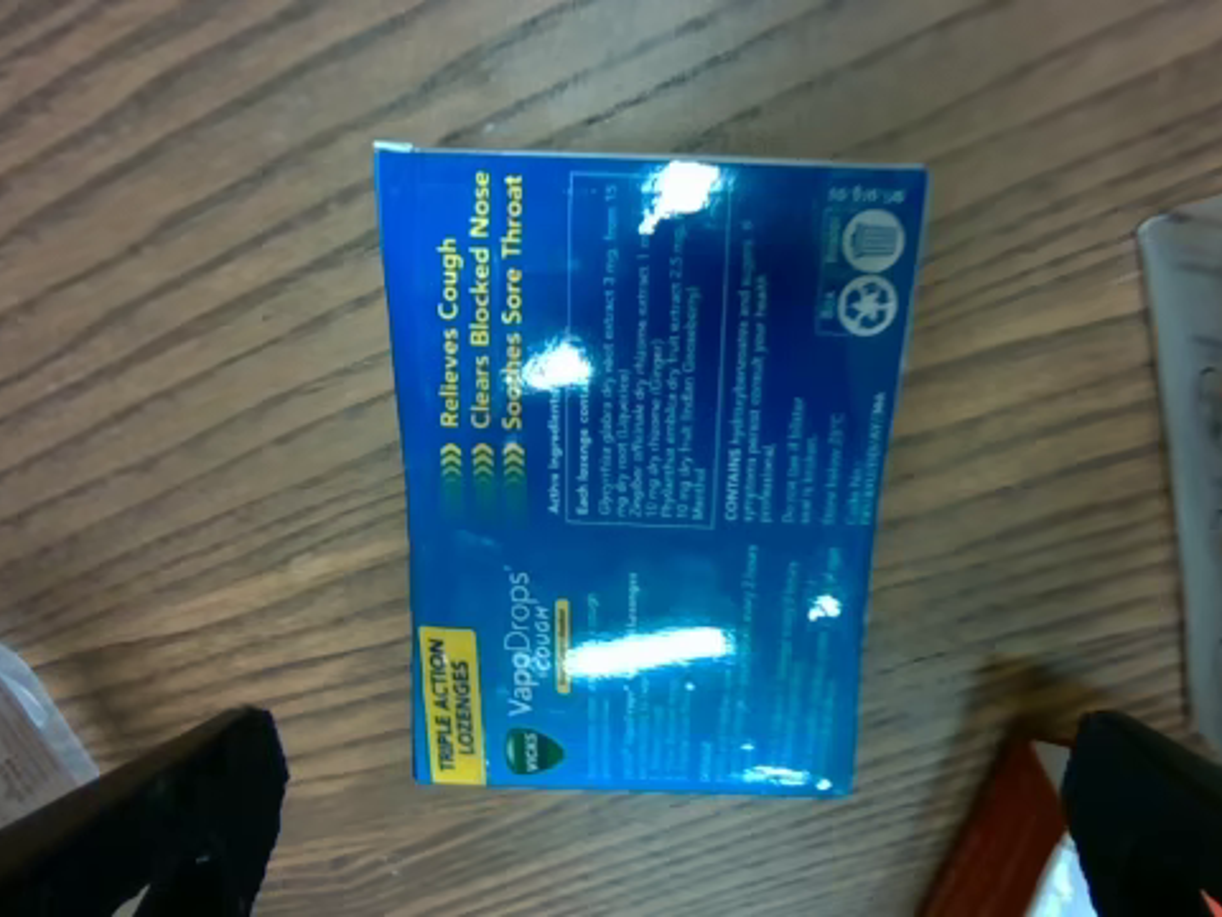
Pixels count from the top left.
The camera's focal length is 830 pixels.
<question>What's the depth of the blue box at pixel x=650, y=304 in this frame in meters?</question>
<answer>0.125 m</answer>
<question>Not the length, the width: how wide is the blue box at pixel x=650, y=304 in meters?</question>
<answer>0.076 m</answer>
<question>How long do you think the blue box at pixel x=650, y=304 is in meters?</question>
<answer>0.109 m</answer>
